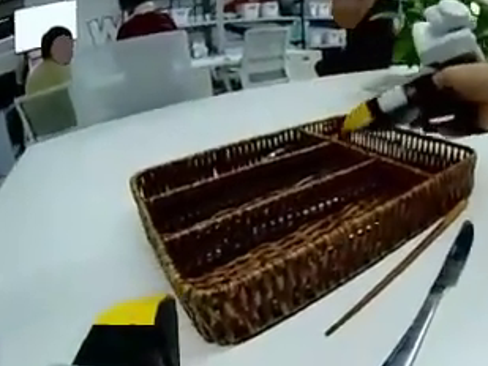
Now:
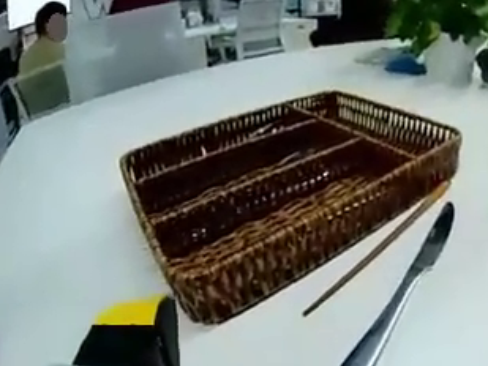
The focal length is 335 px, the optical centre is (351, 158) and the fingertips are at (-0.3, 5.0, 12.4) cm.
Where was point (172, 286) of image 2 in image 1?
[187, 304]
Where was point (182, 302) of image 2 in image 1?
[197, 321]
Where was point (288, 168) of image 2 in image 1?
[304, 188]
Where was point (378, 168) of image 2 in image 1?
[394, 188]
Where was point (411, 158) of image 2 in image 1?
[428, 177]
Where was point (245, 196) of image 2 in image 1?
[261, 216]
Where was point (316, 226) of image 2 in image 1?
[337, 244]
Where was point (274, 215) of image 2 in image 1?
[290, 236]
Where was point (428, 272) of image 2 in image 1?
[451, 289]
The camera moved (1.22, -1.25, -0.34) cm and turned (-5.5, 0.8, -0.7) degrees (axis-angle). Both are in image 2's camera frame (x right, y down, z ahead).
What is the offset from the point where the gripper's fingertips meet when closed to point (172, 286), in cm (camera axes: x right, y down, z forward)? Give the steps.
Match in image 1: (187, 304)
Lens distortion: large, but it mostly cancels out here
Corrected for the turn = (187, 304) rotated by (5.5, -0.8, 0.7) degrees = (186, 266)
Shift in y = 266 − 286 = -20 px
Pixels from centre = 266 − 158 = 108 px
Depth = (focal length × move down − pixels from centre × move ahead) / shift = (335 × (-1.25) − 108 × (-0.34)) / (-20) = (-418.75 − (-36.72)) / (-20) = -382.03 / (-20) = 19.1 cm
Right of the camera ≈ -12.1 cm
Down from the camera ≈ 8.7 cm
Offset = (right, down, depth) − fingertips = (-12.1, 8.7, 19.1) − (-0.3, 5.0, 12.4) = (-11.8, 3.7, 6.7) cm
Would closing now pinch that exact spot? no
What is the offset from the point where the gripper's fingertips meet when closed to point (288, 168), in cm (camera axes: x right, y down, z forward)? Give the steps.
Match in image 1: (304, 188)
Lens distortion: small
Corrected for the turn = (304, 188) rotated by (5.5, -0.8, 0.7) degrees = (299, 155)
Shift in y = 155 − 168 = -13 px
Pixels from centre = 155 − 158 = -3 px
Depth = (focal length × move down − pixels from centre × move ahead) / shift = (335 × (-1.25) − (-3) × (-0.34)) / (-13) = (-418.75 − 1.02) / (-13) = -419.77 / (-13) = 32.3 cm
Right of the camera = (x − centre x) × depth / focal length = (288 − 351) × 32.3 / 335 = -6.1 cm
Down from the camera = (y − centre y) × depth / focal length = (168 − 158) × 32.3 / 335 = 1.0 cm
Offset = (right, down, depth) − fingertips = (-6.1, 1.0, 32.3) − (-0.3, 5.0, 12.4) = (-5.8, -4.0, 19.9) cm
Would closing now pinch that exact spot? no
